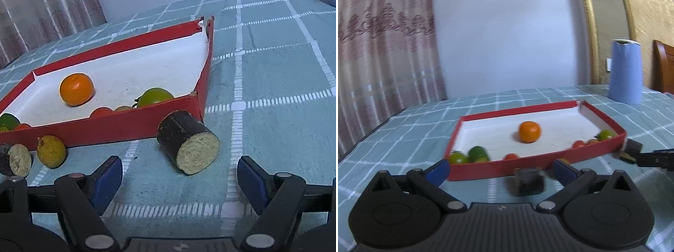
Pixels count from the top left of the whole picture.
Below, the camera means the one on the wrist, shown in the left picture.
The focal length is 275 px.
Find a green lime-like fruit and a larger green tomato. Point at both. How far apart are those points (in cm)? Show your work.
Green lime-like fruit: at (8, 122), depth ≈ 29.9 cm
Larger green tomato: at (155, 96), depth ≈ 22.9 cm
Offset across the image ≈ 20.0 cm
Depth offset = 29.9 - 22.9 = 7.0 cm
Straight-line distance = √(offset across the image² + depth offset²) = √(20.0² + 7.0²) = 21.2 cm
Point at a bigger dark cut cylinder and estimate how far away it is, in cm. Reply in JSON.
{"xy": [188, 147], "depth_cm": 17.3}
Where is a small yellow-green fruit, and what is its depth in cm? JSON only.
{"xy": [52, 151], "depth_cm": 22.7}
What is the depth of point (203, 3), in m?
0.599
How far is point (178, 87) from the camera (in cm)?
29.3
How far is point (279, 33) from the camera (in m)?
0.340
